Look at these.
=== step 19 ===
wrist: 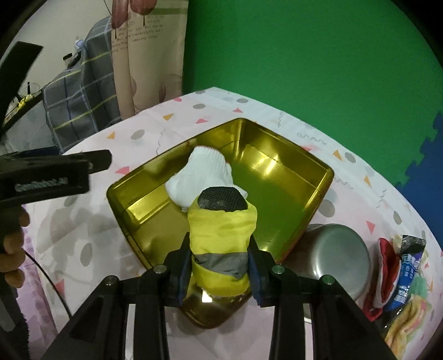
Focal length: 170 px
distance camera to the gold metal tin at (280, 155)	25.2 centimeters.
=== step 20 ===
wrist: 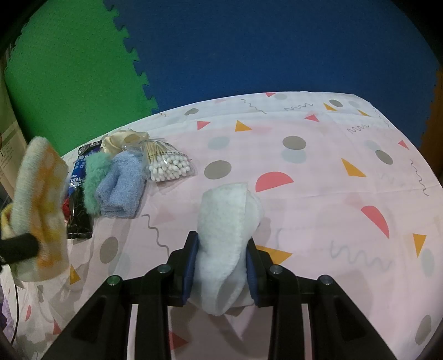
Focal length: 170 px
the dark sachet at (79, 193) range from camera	17.1 centimeters.
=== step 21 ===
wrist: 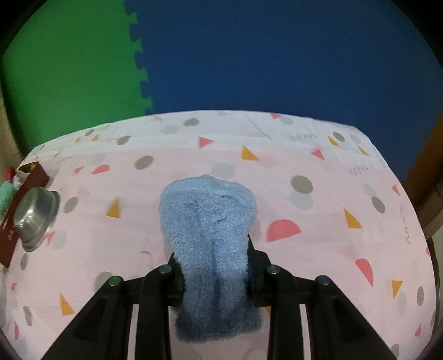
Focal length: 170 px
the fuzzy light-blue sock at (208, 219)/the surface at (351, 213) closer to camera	The fuzzy light-blue sock at (208, 219).
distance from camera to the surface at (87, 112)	33.4 centimeters.
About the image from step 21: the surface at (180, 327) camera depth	6.3 centimeters.
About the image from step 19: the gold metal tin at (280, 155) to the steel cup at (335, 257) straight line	17.5 centimeters.
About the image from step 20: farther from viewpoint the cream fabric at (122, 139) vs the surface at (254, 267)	The cream fabric at (122, 139).
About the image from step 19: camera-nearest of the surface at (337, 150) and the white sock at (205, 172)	The white sock at (205, 172).
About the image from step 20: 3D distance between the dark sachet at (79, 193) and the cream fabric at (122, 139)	10.4 centimeters.
